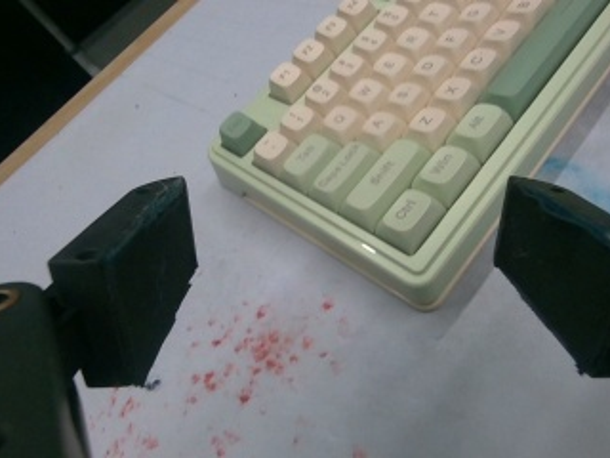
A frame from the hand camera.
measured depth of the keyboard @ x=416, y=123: 0.170 metres
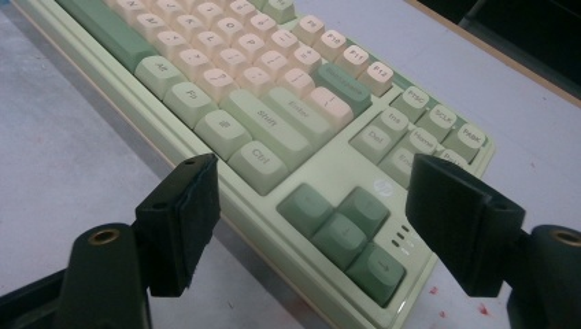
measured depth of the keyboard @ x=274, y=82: 0.169 metres
